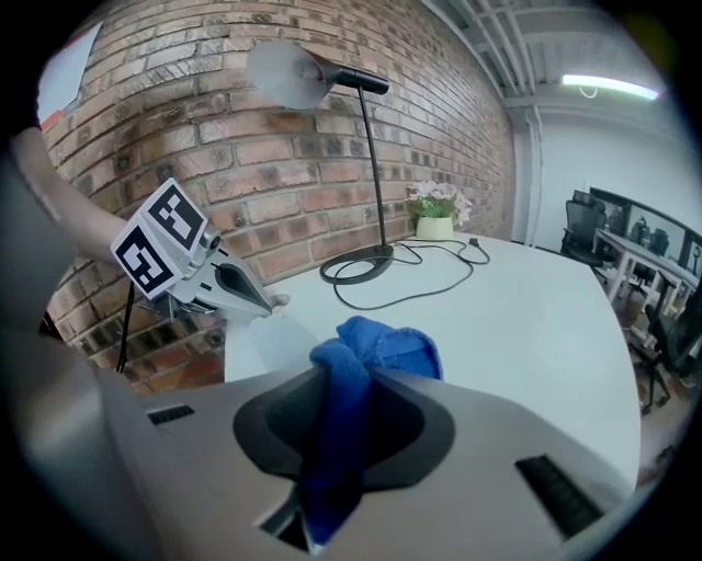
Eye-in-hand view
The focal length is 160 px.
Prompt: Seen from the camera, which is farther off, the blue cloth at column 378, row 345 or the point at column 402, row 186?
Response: the point at column 402, row 186

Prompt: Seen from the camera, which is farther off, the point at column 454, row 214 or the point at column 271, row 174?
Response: the point at column 454, row 214

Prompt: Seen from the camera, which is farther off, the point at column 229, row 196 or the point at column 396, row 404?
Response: the point at column 229, row 196

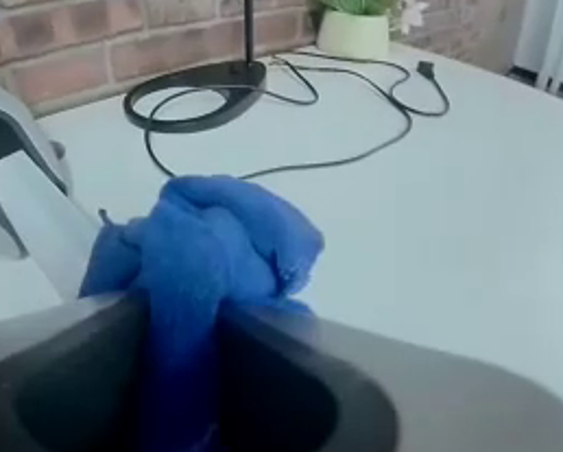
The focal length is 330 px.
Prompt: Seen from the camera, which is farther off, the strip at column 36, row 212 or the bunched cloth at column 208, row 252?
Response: the strip

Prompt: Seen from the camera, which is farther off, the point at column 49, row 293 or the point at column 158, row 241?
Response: the point at column 49, row 293

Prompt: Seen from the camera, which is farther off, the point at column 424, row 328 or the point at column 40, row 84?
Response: the point at column 40, row 84

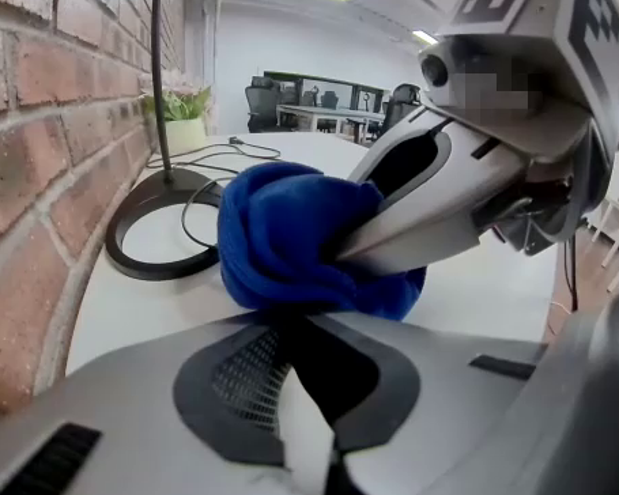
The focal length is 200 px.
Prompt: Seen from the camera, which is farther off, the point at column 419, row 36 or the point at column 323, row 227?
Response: the point at column 419, row 36

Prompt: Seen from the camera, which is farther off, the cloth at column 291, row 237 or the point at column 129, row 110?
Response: the point at column 129, row 110

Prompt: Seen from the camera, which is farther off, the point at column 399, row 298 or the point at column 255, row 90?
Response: the point at column 255, row 90

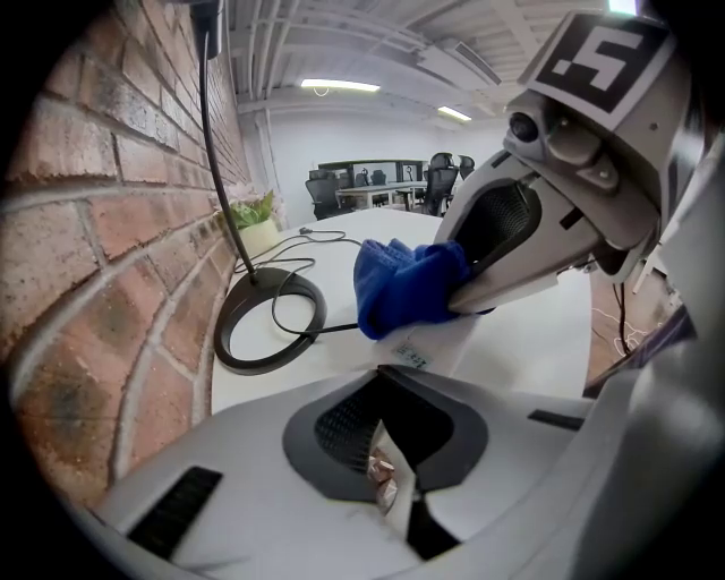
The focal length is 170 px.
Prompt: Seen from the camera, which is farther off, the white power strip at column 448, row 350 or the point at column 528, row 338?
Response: the point at column 528, row 338

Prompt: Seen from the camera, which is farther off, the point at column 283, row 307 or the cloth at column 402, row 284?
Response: the point at column 283, row 307

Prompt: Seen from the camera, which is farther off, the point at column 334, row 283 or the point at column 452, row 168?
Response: the point at column 452, row 168

